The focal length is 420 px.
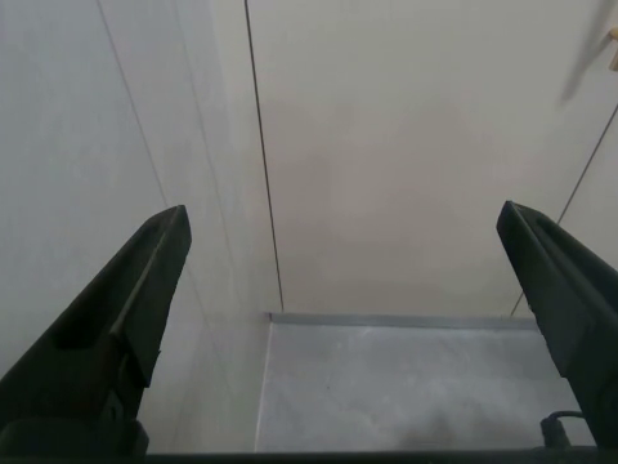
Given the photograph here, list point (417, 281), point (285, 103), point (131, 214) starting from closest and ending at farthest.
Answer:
point (131, 214) < point (285, 103) < point (417, 281)

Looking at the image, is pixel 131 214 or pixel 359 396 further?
pixel 359 396

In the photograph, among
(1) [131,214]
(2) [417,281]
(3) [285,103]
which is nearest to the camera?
(1) [131,214]

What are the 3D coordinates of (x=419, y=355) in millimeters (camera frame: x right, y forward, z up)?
(209, 786, -233)

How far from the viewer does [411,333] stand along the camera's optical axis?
2.691 feet

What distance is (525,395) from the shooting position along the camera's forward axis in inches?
28.83

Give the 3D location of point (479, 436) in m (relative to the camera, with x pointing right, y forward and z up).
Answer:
(0.285, 0.684, -0.341)

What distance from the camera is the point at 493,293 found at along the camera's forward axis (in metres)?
0.71

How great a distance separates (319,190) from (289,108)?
0.419 ft

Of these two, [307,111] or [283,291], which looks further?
[283,291]

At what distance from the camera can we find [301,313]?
796 mm

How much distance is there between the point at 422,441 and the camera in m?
0.68

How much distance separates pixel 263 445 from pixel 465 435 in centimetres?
33.6

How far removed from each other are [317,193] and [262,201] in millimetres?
83

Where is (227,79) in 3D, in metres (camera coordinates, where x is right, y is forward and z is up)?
(-0.095, 0.491, 0.178)

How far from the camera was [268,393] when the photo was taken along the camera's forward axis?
730 millimetres

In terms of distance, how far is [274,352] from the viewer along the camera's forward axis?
78.5 cm

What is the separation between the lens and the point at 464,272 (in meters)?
0.68

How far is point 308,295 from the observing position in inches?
29.37

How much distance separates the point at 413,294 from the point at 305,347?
9.01 inches

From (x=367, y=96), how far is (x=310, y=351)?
495 millimetres

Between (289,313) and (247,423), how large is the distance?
0.23 meters
